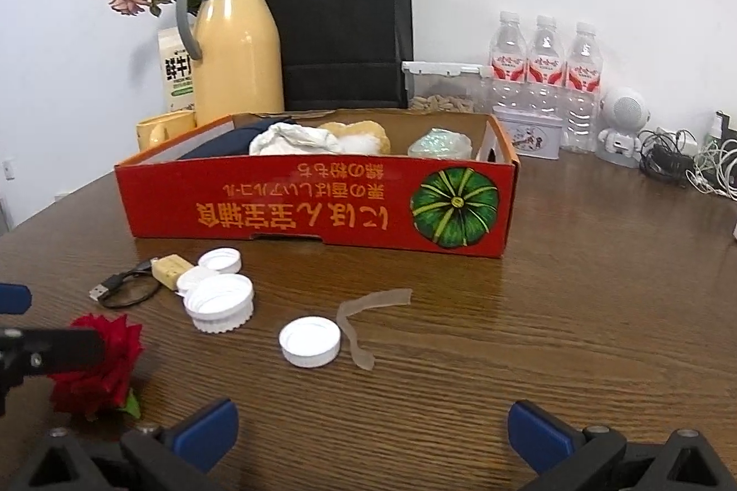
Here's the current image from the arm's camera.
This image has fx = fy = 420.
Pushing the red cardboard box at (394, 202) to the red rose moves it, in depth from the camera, closer
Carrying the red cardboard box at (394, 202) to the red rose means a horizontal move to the left in the frame.
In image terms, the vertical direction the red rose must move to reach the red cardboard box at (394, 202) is up.
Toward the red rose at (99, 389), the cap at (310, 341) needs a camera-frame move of 3.7 inches to the left, 0.8 inches down and 1.7 inches back.
